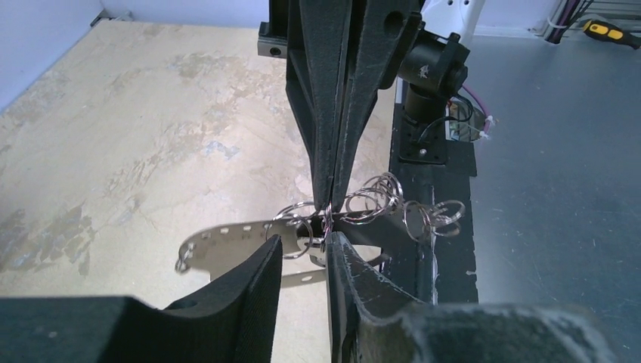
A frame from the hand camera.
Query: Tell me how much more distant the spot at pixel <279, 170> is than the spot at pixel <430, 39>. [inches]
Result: 3.4 inches
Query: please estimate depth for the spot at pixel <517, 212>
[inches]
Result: 16.9 inches
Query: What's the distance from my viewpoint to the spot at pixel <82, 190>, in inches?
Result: 19.0 inches
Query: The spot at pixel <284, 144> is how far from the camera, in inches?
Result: 20.5 inches
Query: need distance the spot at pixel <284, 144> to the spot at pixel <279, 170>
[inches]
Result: 2.1 inches
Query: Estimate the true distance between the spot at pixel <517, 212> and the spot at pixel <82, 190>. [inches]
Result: 24.6 inches
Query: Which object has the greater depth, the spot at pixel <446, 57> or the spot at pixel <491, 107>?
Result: the spot at pixel <491, 107>
